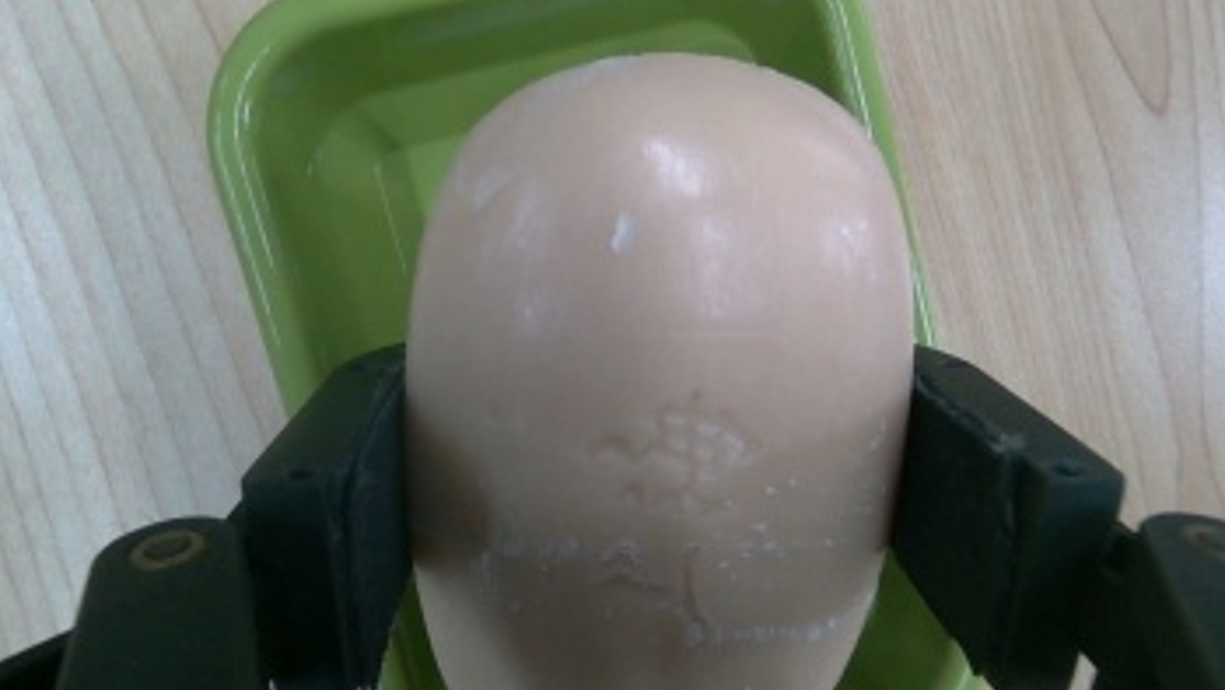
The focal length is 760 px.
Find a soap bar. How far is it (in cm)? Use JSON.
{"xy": [663, 320], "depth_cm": 7.2}
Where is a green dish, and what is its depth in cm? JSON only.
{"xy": [365, 68], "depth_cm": 11.7}
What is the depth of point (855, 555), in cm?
8.6
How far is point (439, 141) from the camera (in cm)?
13.5
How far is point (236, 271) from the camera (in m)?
0.135
